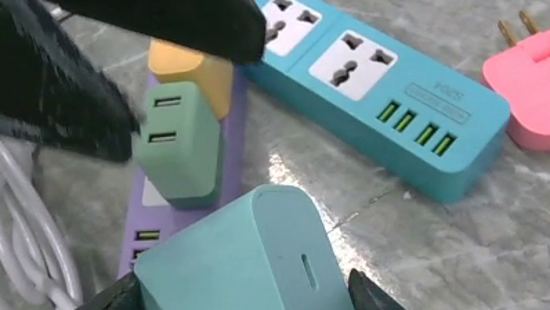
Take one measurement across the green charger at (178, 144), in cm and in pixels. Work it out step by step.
True size ≈ 5.8 cm
Edge pixels: (178, 82), (178, 208)
Size in pixels = 208 − 82 = 126 px
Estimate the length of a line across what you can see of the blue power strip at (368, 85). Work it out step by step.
True size ≈ 5.7 cm
Edge pixels: (341, 139), (393, 39)
Size in pixels = √((393 − 341)² + (139 − 39)²) = 113 px
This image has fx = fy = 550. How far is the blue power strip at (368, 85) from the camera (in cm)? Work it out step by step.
Distance from the camera = focal length × true size ÷ size in pixels = 550 × 5.7 ÷ 113 = 27.7 cm
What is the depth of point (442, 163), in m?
0.24
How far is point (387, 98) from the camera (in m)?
0.26
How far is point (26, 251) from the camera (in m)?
0.29
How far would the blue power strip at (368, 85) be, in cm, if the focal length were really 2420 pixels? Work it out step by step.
Distance from the camera = focal length × true size ÷ size in pixels = 2420 × 5.7 ÷ 113 = 122.1 cm
